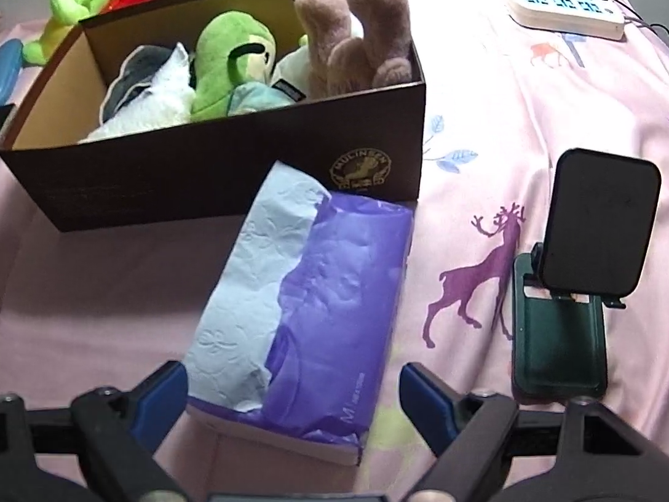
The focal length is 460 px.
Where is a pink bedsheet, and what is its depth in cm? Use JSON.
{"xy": [101, 306], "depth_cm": 33.4}
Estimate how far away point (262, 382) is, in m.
0.216
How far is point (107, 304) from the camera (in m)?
0.333
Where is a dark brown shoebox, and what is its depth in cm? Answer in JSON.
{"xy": [357, 142], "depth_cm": 29.2}
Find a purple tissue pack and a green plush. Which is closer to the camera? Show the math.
Purple tissue pack: pixel (285, 358), depth: about 22.2 cm
Green plush: pixel (234, 50), depth: about 36.1 cm
Compare the depths: 22.2 < 36.1
Closer to the camera: purple tissue pack
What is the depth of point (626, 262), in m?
0.219
